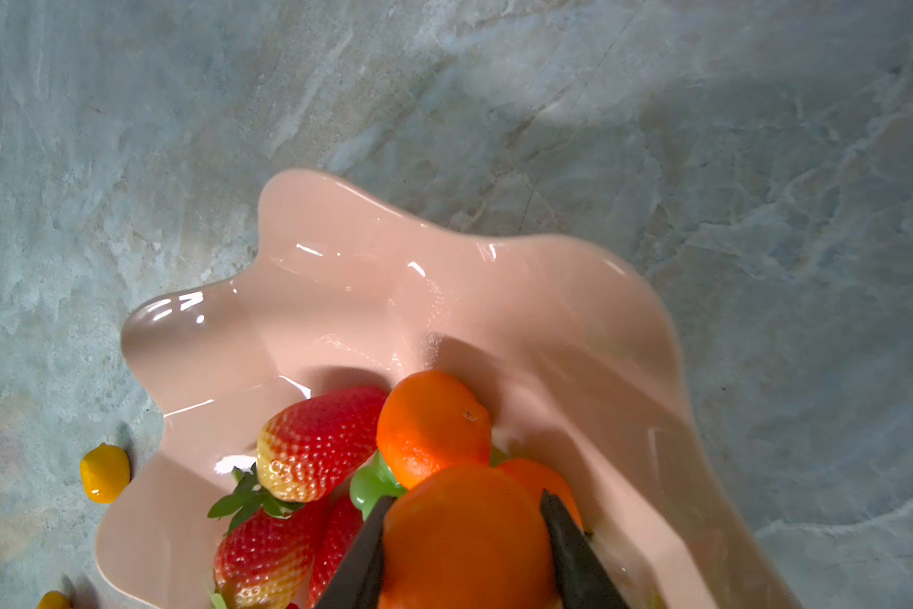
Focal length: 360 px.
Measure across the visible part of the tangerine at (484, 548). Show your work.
Real size ~ 3.4 cm
Opposite edges: (383, 548), (550, 548)
Apparent size = 550 - 383 = 167 px
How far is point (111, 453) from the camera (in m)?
0.26
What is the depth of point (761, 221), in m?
0.12
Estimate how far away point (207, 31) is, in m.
0.21
